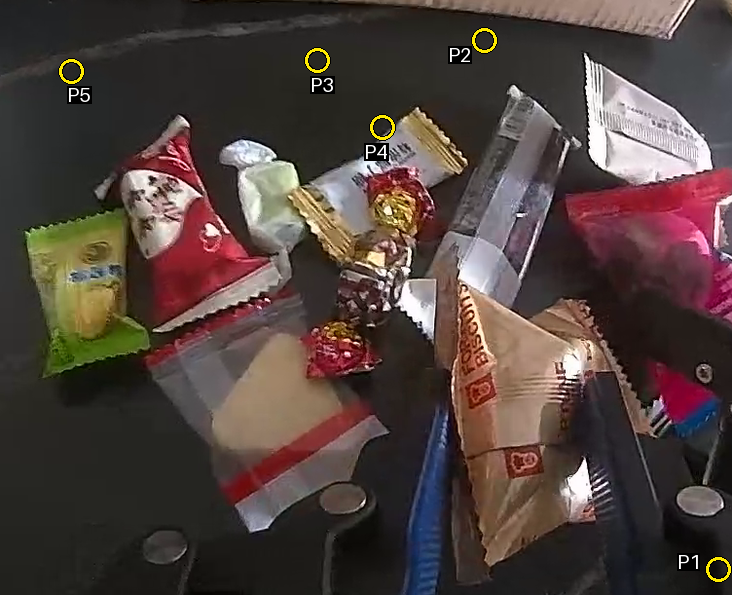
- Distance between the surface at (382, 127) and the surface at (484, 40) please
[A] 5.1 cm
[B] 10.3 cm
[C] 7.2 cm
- C
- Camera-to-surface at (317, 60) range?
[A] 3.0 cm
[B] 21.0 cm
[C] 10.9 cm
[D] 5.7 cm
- B
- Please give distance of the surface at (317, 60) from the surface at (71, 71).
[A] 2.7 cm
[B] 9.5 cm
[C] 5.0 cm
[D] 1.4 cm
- B
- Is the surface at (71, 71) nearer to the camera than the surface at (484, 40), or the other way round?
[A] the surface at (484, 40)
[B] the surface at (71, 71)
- B
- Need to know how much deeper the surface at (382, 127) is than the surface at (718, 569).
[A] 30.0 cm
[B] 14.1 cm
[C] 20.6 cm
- B
